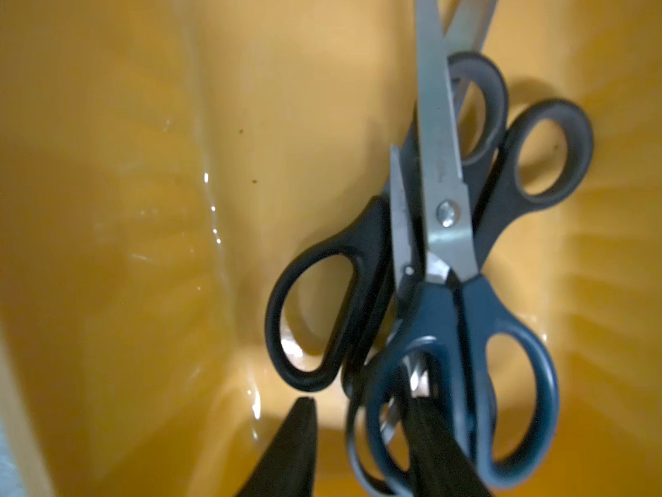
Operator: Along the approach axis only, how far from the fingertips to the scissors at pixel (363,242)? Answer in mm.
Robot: 27
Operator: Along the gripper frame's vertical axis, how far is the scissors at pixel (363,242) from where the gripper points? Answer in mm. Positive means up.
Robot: 47
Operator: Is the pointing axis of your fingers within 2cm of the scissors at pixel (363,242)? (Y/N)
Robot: N
